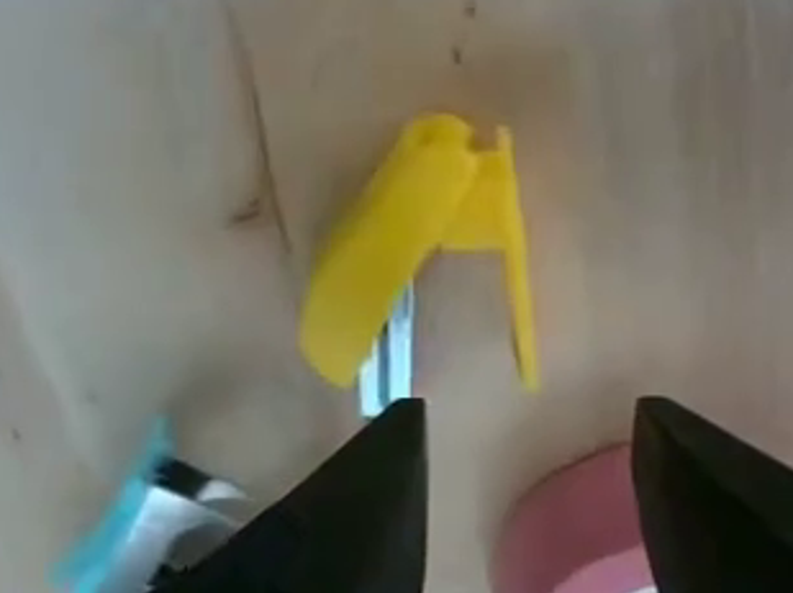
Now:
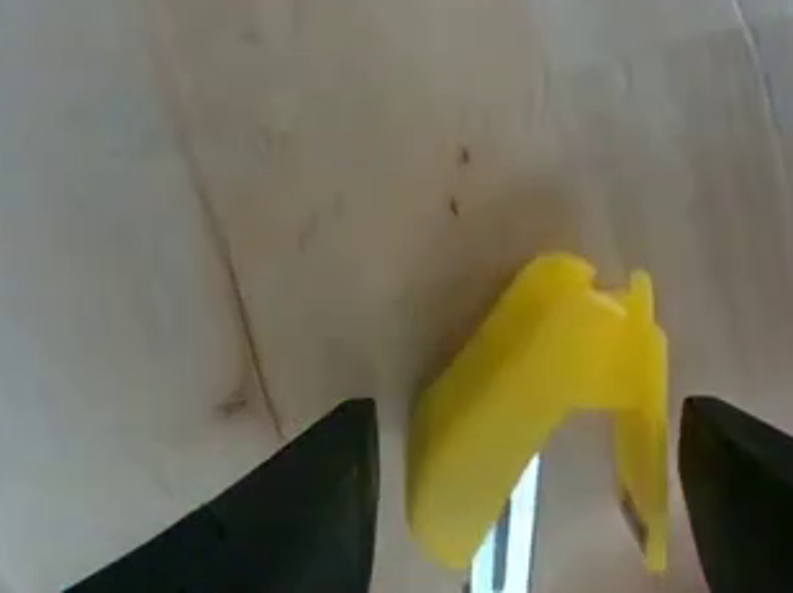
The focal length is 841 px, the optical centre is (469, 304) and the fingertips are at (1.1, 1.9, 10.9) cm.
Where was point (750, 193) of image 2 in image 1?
[722, 69]
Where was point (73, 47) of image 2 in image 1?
out of view
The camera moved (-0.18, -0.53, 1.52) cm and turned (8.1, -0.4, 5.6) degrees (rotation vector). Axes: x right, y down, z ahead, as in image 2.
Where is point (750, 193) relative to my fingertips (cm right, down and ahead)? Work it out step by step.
Same point in image 1: (722, 69)
Lens distortion: small
Without the rotation = (722, 69) rotated by (-8.1, 0.4, -5.6) degrees = (703, 170)
Parallax in x = 703 - 750 = -47 px
Pixels from centre = 703 - 469 = 234 px
Depth = (focal length · move right - pixels from centre · move ahead) / parallax = (841 · (-0.18) - 234 · 1.52) / (-47) = (-151.38 - 355.68) / (-47) = -507.06 / (-47) = 10.8 cm
Right of the camera = (x - centre x) · depth / focal length = (750 - 469) · 10.8 / 841 = 3.6 cm
Down from the camera = (y - centre y) · depth / focal length = (193 - 304) · 10.8 / 841 = -1.4 cm
From the fingertips = (right, down, depth) - fingertips = (3.6, -1.4, 10.8) - (1.1, 1.9, 10.9) = (2.5, -3.3, -0.1) cm
Between the fingers? no
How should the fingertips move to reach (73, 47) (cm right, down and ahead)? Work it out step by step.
Same point in image 1: out of view, so can't triangulate
Depth ≈ 9.6 cm
Right of the camera = (x - centre x) · depth / focal length = (73 - 469) · 9.6 / 841 = -4.5 cm
Down from the camera = (y - centre y) · depth / focal length = (47 - 304) · 9.6 / 841 = -2.9 cm
From the fingertips = (right, down, depth) - fingertips = (-4.5, -2.9, 9.6) - (1.1, 1.9, 10.9) = (-5.6, -4.8, -1.3) cm
Between the fingers? no
